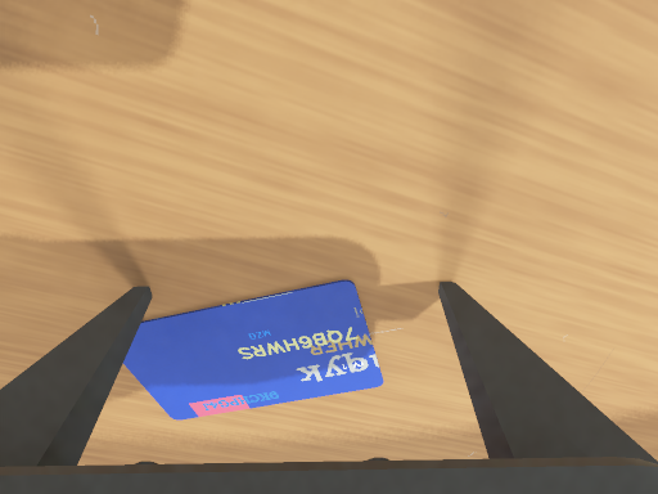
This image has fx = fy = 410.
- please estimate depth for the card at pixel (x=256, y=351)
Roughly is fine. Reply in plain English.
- Maybe 14 cm.
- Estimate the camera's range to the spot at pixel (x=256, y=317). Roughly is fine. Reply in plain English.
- It's about 13 cm away.
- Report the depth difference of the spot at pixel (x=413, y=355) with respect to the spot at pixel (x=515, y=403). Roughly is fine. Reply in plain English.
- Looks like 6 cm.
